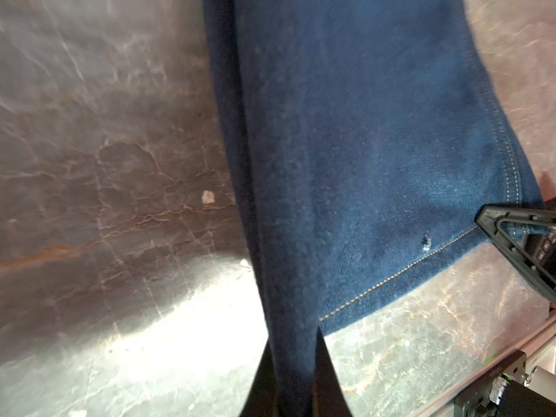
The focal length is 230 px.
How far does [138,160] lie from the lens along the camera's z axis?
12.2cm

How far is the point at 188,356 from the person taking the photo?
139 millimetres

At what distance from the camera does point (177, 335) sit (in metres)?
0.136

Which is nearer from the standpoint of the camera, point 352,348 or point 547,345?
point 352,348

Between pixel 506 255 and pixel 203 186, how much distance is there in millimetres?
223

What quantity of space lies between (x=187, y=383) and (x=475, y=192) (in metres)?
0.232

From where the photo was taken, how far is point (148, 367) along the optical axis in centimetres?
13.1

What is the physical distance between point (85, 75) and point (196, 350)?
0.142 m

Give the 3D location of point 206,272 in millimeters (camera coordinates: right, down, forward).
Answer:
(-41, 35, 140)

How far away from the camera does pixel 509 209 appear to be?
0.164m

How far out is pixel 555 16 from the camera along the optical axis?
0.339 metres

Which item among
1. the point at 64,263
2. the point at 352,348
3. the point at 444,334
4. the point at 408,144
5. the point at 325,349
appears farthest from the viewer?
the point at 444,334

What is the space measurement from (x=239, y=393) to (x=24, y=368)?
107mm

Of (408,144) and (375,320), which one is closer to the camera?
(408,144)

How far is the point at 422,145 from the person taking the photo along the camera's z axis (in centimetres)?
15.7

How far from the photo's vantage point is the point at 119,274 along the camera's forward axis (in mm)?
122

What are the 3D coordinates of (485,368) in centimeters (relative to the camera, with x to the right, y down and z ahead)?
(29.8, 21.4, 31.7)

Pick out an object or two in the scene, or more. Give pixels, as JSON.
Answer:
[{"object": "denim skirt", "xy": [359, 144]}]
